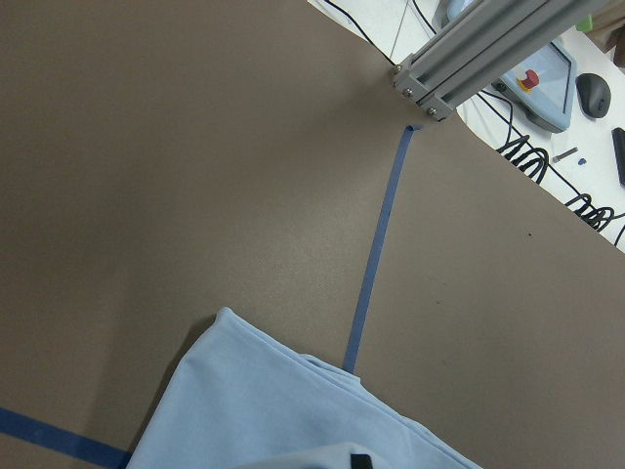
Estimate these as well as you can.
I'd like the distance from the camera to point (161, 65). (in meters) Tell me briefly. Along the camera's viewing axis, point (161, 65) is 0.326 m out.
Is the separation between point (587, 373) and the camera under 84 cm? yep
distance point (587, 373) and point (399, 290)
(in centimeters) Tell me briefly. Point (587, 373) and point (399, 290) sit about 26.0 cm from each other.
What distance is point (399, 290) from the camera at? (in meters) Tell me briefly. The range from the camera to point (399, 290) is 0.378 m.
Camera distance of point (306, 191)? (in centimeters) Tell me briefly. The camera sees point (306, 191) at a depth of 35.9 cm.
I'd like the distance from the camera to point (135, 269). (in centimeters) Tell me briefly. The range from the camera to point (135, 269) is 27.4 cm.
